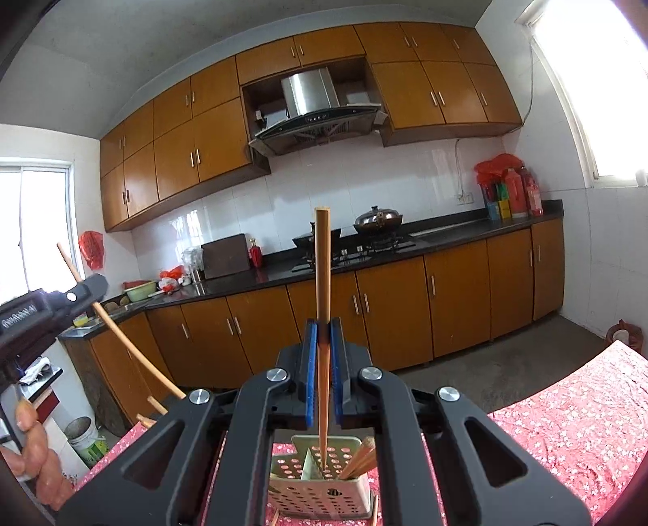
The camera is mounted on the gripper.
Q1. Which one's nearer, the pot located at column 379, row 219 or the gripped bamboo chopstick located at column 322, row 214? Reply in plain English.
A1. That's the gripped bamboo chopstick.

